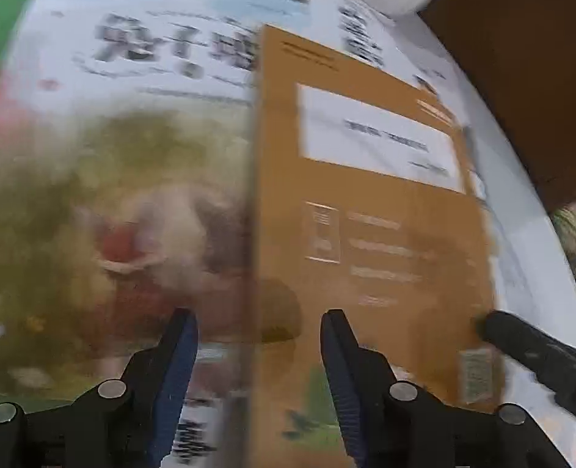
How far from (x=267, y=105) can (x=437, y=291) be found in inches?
5.02

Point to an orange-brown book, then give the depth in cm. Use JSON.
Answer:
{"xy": [371, 206], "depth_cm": 17.9}

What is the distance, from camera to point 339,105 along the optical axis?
0.191 m

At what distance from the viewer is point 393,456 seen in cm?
6.9

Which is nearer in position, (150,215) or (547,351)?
(150,215)

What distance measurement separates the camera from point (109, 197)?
0.131 m

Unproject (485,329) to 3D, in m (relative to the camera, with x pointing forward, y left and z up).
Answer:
(0.194, -0.116, -0.056)

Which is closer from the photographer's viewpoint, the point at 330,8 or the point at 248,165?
the point at 248,165

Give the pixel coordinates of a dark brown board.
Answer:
[566, 60]

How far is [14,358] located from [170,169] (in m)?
0.095

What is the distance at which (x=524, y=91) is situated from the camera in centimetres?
32.4

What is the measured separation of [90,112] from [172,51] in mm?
57

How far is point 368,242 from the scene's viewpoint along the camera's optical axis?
17.2 cm

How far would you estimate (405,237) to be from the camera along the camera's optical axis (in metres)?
0.184

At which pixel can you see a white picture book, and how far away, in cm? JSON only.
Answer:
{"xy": [114, 182], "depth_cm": 13.3}

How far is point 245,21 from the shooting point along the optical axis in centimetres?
19.9

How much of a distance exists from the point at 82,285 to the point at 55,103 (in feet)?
0.258

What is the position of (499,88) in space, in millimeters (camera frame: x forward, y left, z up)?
(345, -237, 157)

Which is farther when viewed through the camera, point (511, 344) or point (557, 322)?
point (557, 322)

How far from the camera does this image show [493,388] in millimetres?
186
